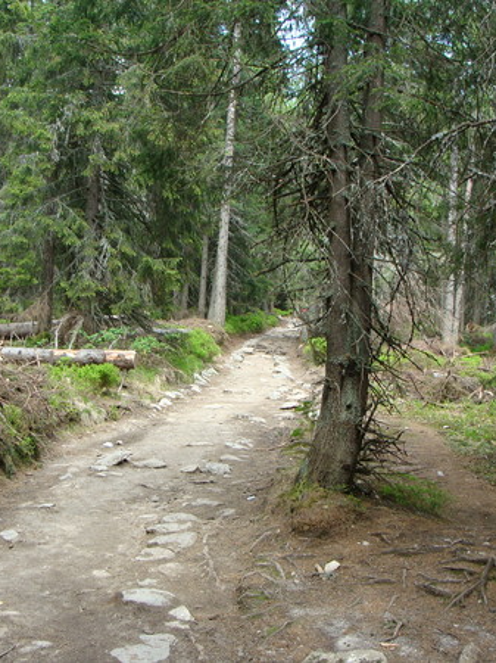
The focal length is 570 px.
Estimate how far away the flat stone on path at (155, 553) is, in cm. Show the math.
Edges: (135, 557), (175, 554)
Physical span ~ 37.6 cm
Span in pixels = sqrt((175 - 135)**2 + (557 - 554)**2) = 40 px
Distance from the camera = focal length * physical span / span in pixels = 570 * 37.6 / 40 = 535.8 cm
